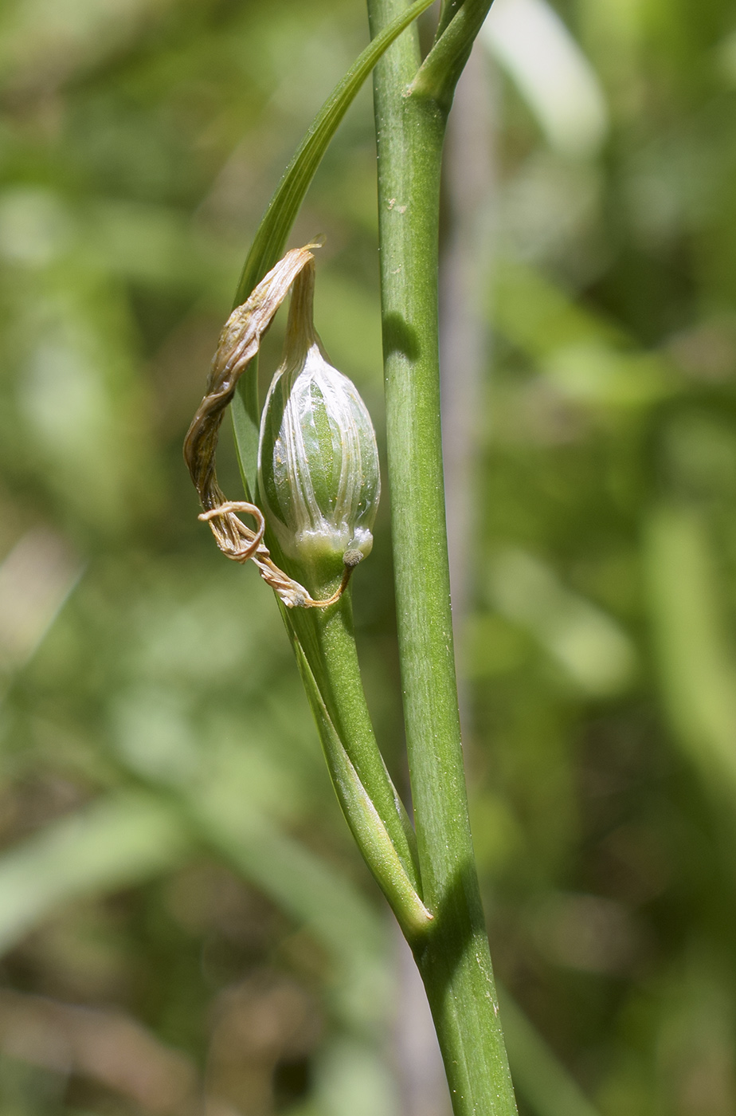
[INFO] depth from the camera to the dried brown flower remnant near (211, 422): 7.7 cm
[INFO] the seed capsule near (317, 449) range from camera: 7.6 cm
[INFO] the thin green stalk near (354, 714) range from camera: 7.8 cm
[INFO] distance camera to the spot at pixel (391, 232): 7.4 cm
